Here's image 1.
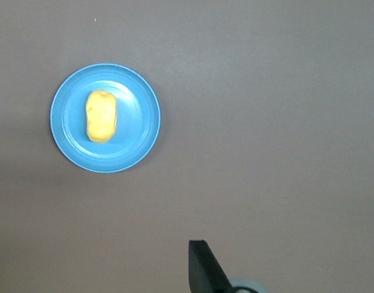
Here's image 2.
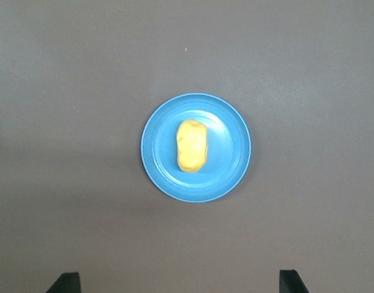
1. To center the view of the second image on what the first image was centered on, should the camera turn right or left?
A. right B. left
A
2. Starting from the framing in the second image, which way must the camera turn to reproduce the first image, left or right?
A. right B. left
A
